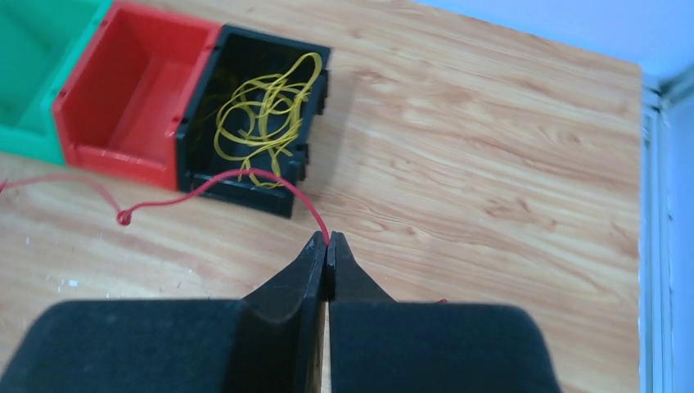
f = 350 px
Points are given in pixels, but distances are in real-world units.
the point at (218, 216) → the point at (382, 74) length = 0.272 m
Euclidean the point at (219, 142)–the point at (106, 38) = 0.152 m
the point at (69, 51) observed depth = 0.438 m
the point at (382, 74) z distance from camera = 0.461 m
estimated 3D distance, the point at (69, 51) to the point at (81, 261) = 0.272 m
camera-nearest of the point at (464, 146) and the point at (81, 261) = the point at (81, 261)
